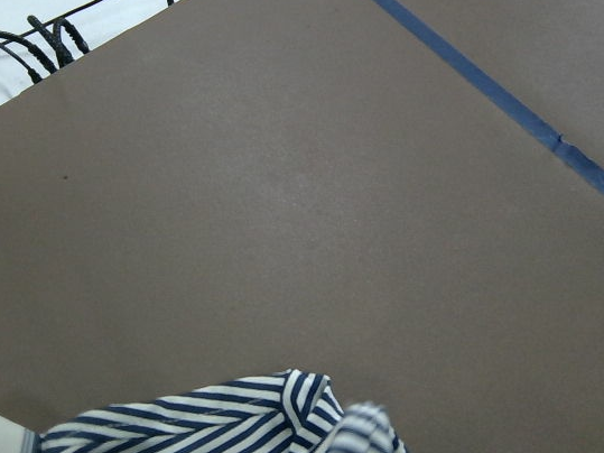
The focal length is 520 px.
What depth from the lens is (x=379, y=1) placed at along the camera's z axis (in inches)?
12.50

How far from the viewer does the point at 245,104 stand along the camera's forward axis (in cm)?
29.5

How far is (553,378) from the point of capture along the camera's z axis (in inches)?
8.42

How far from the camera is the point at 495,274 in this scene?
0.772 ft

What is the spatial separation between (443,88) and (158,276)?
181mm

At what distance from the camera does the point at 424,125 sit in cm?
27.5

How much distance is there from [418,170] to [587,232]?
81mm

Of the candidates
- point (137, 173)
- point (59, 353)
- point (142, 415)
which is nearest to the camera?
point (142, 415)

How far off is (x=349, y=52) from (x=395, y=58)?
2.7 cm

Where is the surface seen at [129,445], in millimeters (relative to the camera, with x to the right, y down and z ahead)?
(-70, 89, 209)

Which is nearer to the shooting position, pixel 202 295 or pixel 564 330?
pixel 564 330

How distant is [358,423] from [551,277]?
113 millimetres

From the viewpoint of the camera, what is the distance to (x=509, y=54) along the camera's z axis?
0.947ft

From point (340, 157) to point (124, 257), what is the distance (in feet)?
0.400

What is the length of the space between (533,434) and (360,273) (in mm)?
94

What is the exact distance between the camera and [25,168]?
293mm

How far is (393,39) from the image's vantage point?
0.303m

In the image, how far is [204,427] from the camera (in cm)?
21.4

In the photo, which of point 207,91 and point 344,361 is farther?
point 207,91

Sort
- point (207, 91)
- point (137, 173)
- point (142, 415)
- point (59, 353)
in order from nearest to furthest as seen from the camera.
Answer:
point (142, 415) < point (59, 353) < point (137, 173) < point (207, 91)

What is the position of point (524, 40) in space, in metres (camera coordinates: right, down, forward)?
(0.124, -0.103, 0.291)

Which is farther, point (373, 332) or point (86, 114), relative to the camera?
point (86, 114)

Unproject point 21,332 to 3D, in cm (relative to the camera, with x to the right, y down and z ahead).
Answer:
(-13.6, 5.2, 24.8)
